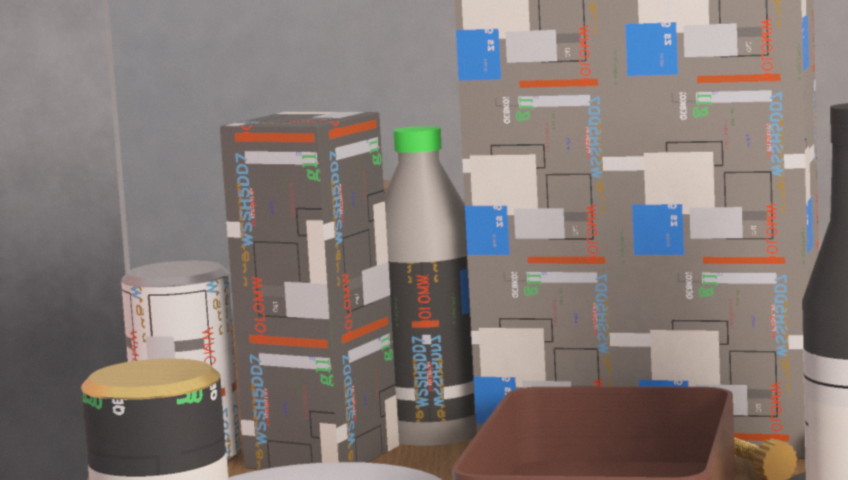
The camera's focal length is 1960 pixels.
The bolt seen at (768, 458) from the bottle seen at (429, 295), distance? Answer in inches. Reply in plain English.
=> I'd say 9.4 in.
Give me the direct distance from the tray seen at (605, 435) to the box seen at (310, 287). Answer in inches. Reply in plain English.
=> They're about 7.7 in apart.
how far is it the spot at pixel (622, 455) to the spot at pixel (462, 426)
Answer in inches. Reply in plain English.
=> Approximately 4.7 in.
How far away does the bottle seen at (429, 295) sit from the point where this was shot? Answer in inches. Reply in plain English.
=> Around 48.1 in.
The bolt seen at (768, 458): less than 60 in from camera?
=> yes
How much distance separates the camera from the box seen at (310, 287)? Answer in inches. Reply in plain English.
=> I'd say 45.8 in.
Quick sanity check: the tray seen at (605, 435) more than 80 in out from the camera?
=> no
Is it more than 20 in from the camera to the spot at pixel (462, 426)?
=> yes
